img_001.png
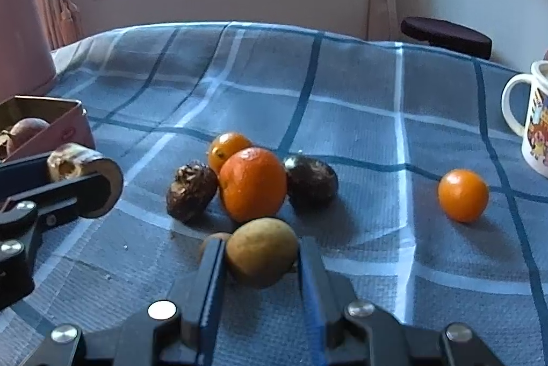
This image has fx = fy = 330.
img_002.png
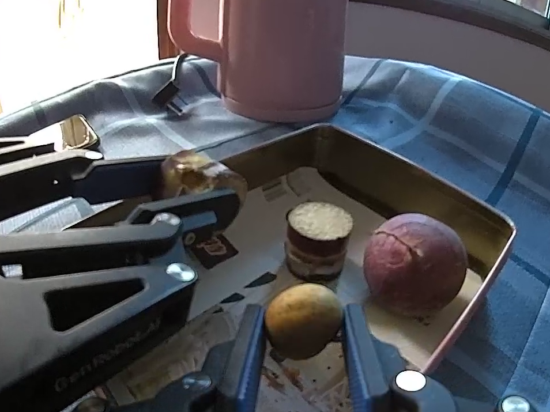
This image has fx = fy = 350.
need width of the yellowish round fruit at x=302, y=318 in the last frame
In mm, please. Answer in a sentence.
Measured across, the yellowish round fruit at x=302, y=318 in the last frame comes to 24 millimetres.
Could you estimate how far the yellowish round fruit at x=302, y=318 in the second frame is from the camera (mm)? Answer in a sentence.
Measured from the camera, the yellowish round fruit at x=302, y=318 in the second frame is 105 millimetres away.
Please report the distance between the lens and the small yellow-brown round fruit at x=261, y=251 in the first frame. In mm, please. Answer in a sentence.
The depth of the small yellow-brown round fruit at x=261, y=251 in the first frame is 106 millimetres.
